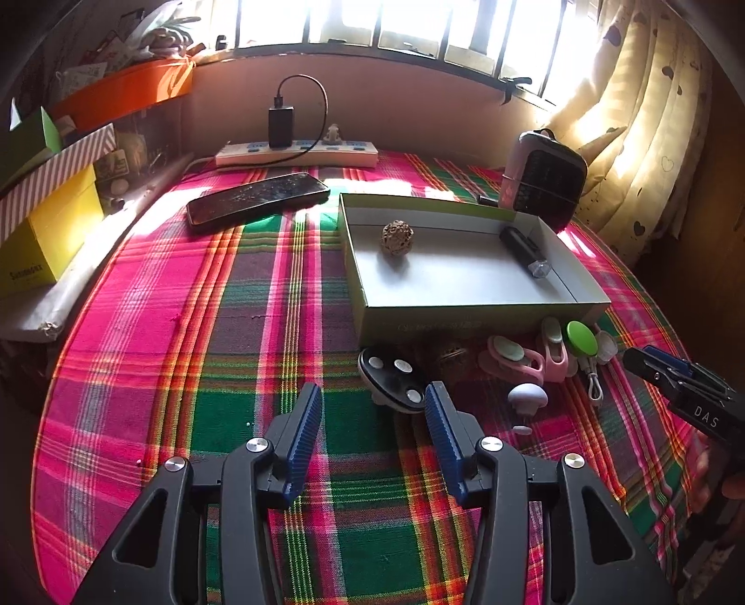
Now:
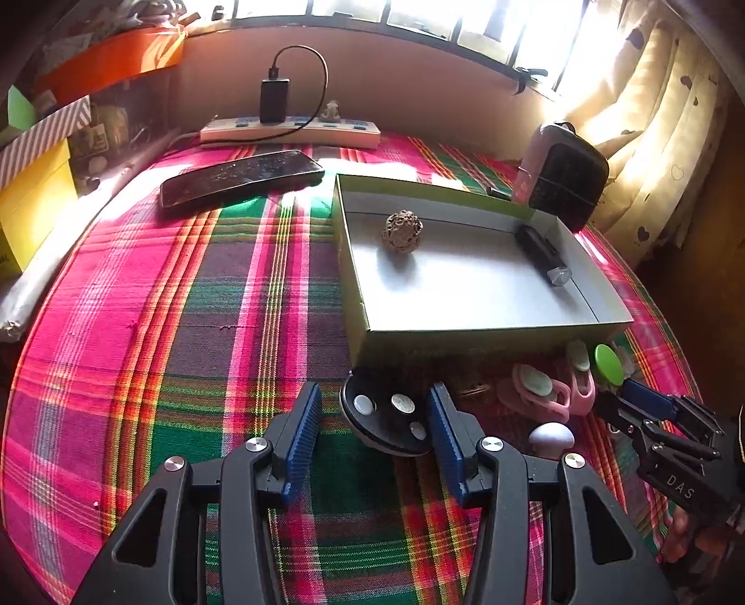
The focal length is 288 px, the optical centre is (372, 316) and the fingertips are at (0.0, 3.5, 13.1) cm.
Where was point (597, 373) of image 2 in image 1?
[570, 345]
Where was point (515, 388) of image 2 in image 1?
[492, 356]
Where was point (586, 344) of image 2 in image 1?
[560, 320]
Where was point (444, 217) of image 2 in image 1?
[436, 224]
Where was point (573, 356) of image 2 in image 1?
[546, 330]
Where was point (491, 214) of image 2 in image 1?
[478, 219]
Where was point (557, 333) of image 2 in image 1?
[531, 311]
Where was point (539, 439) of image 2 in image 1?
[515, 396]
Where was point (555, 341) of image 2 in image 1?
[532, 319]
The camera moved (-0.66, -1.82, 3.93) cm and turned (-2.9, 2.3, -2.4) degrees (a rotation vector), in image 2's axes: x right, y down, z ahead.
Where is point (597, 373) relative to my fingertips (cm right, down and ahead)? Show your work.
Match in image 1: (570, 345)
Lens distortion: too large to triangulate
Depth ≈ 13.5 cm
Right of the camera ≈ 13.9 cm
Down from the camera ≈ 3.5 cm
From the fingertips = (right, down, depth) - fingertips = (13.9, 3.5, 13.5) - (0.0, 3.5, 13.1) = (13.9, 0.0, 0.4) cm
Is that point where the fingertips would close? no
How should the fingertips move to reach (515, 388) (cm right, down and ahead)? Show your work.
Match in image 1: (492, 356)
Lens distortion: too large to triangulate
Depth ≈ 12.8 cm
Right of the camera ≈ 7.1 cm
Down from the camera ≈ 3.6 cm
From the fingertips = (right, down, depth) - fingertips = (7.1, 3.6, 12.8) - (0.0, 3.5, 13.1) = (7.1, 0.1, -0.3) cm
Is that point where the fingertips would close? no
